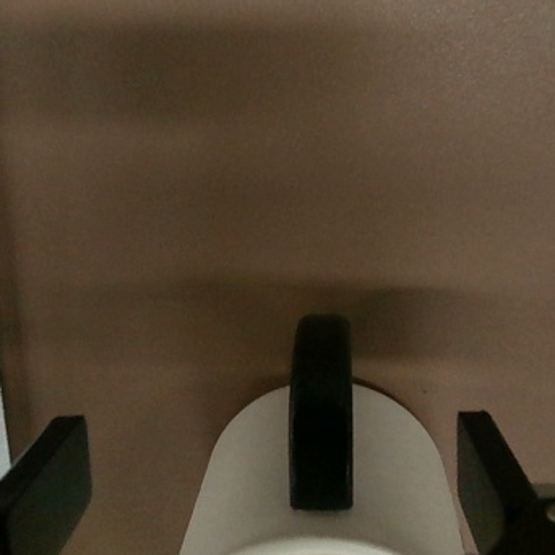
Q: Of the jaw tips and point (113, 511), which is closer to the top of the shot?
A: the jaw tips
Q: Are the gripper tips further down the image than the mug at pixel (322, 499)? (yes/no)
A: no
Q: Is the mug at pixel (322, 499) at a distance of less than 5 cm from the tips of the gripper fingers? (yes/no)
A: yes
